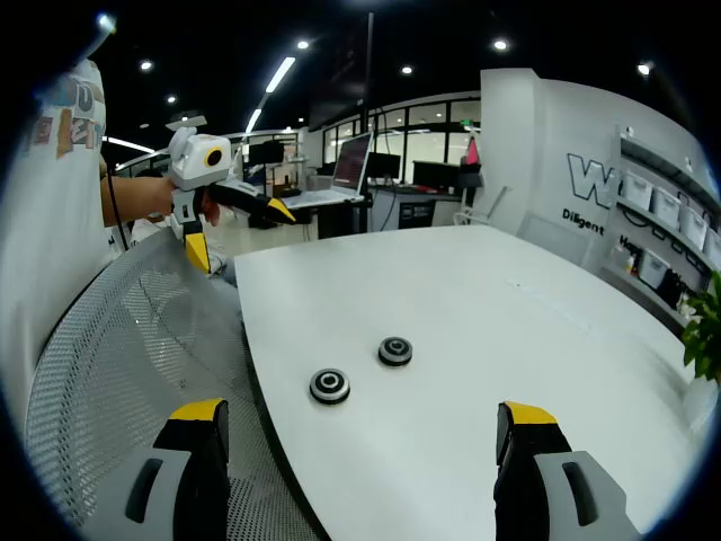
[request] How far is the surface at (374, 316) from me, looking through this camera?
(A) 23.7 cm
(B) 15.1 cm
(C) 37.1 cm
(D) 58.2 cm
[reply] C
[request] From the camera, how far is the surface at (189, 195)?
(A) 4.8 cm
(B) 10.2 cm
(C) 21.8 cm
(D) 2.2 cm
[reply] C
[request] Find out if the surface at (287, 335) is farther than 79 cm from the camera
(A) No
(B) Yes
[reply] A
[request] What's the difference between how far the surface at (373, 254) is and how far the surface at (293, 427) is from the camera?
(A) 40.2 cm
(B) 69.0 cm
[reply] A
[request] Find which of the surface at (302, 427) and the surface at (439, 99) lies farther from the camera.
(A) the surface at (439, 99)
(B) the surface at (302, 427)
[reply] A
